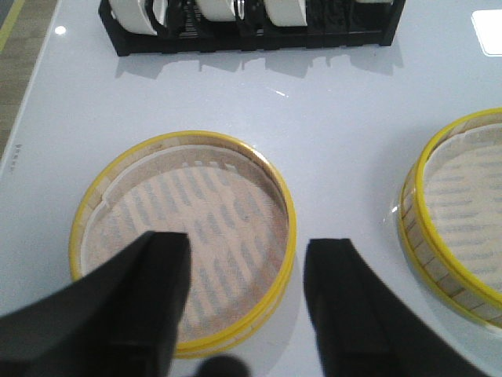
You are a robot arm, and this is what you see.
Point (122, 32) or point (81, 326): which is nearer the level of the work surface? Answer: Point (122, 32) is lower.
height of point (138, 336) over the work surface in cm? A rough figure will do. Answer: It's 32 cm up.
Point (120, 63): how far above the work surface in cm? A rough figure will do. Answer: Its height is 0 cm.
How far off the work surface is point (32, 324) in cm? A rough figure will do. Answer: Its height is 34 cm.
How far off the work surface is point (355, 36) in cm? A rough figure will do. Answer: Its height is 2 cm.
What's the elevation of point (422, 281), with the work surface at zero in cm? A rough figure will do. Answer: Its height is 0 cm.
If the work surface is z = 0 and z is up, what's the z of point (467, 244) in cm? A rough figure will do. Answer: Its height is 3 cm.
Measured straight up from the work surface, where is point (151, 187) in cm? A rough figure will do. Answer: Its height is 2 cm.
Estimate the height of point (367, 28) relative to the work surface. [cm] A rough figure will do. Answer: Its height is 2 cm.
